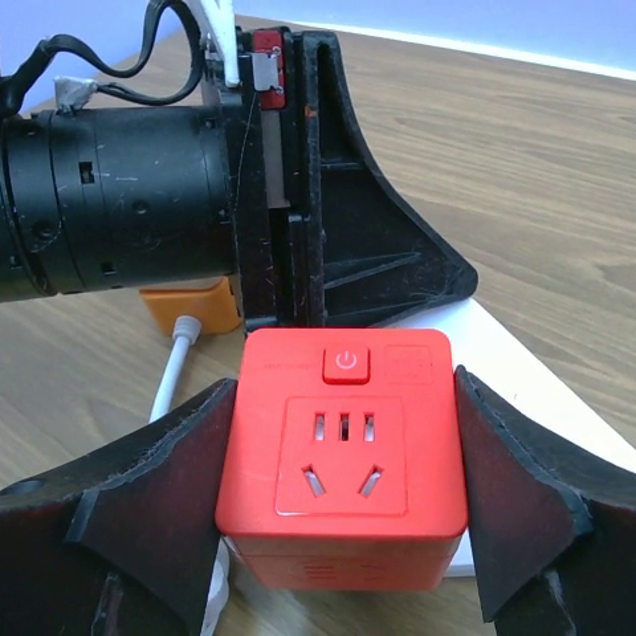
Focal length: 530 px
Is the width of the glossy red square socket block seen at (342, 496) above 9 cm? Yes or no?
=> No.
How far does the camera sit from the glossy red square socket block seen at (342, 496)?
=> Looks like 12.7 cm.
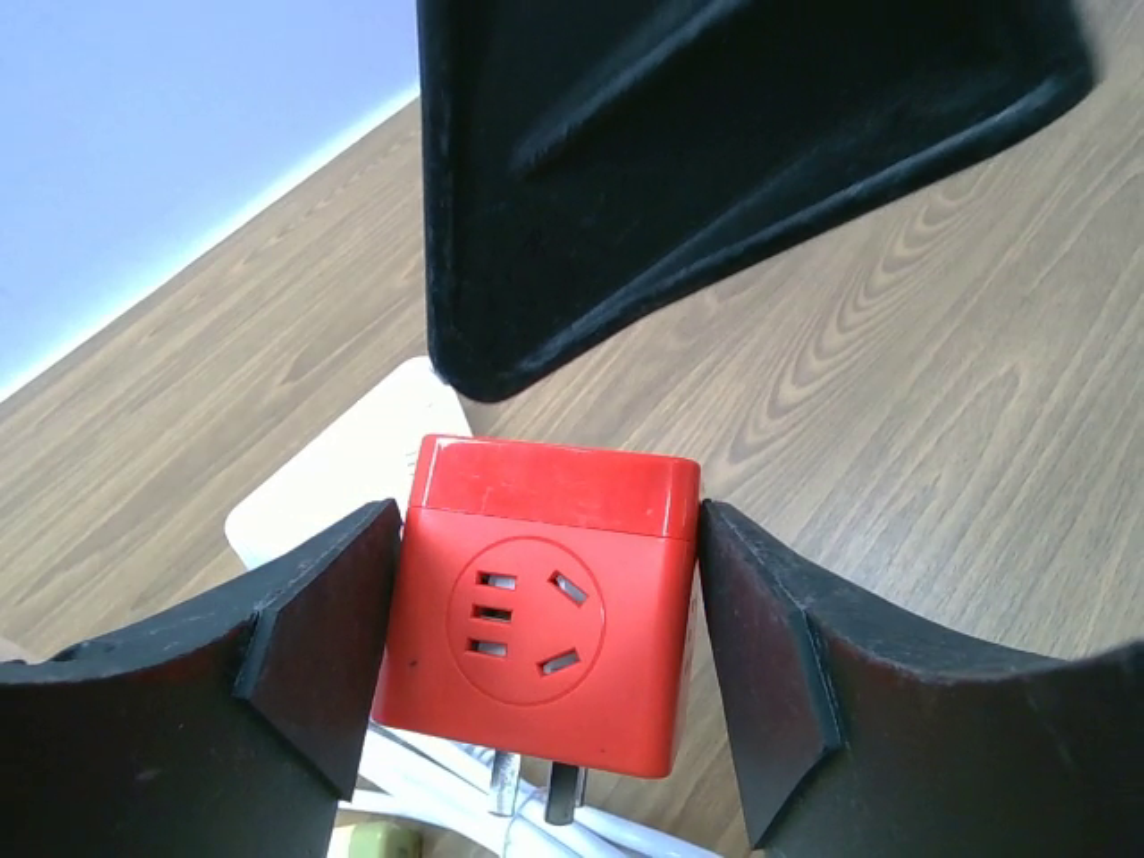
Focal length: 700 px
Is the width of the red plug cube seen at (542, 617) above 4 cm? Yes or no?
=> Yes.
How far does the camera sit from the red plug cube seen at (542, 617)?
=> Looks like 12.8 cm.
